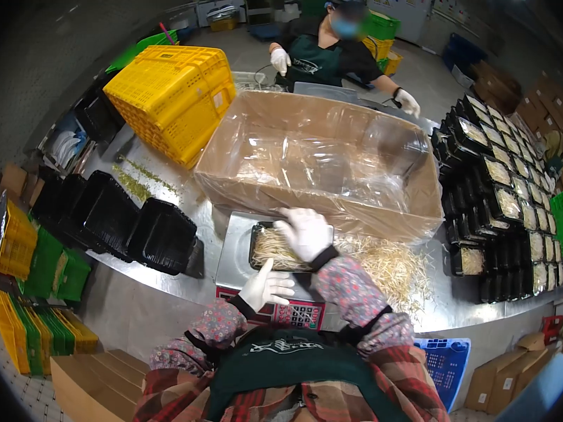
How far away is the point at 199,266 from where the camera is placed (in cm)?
65.4

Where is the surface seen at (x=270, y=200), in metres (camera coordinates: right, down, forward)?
(-0.030, -0.028, 0.595)

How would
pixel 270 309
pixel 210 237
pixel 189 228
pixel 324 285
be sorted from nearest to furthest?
pixel 324 285
pixel 270 309
pixel 189 228
pixel 210 237

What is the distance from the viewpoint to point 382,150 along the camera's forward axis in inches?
32.26

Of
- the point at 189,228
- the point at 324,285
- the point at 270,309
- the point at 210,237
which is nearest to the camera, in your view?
the point at 324,285

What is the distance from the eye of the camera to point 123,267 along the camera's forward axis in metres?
0.634

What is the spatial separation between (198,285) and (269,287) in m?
0.278

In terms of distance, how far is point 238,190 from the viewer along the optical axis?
563mm

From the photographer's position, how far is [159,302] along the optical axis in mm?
1329

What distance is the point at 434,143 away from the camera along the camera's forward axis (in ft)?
2.526

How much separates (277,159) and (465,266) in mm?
853

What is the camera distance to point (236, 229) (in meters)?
0.600

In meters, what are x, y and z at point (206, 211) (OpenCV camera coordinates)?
(-0.264, 0.004, 0.736)

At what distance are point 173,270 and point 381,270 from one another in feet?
2.025

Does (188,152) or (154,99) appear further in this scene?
(188,152)

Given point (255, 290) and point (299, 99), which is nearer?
point (255, 290)

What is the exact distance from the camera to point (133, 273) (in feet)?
2.046

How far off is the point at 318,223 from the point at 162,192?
635 millimetres

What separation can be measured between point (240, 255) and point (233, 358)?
0.306 m

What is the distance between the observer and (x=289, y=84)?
1.036m

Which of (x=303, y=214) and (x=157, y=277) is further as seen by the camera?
(x=157, y=277)

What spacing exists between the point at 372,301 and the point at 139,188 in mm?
907

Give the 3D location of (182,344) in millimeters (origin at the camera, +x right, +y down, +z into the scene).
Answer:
(-193, 257, 328)
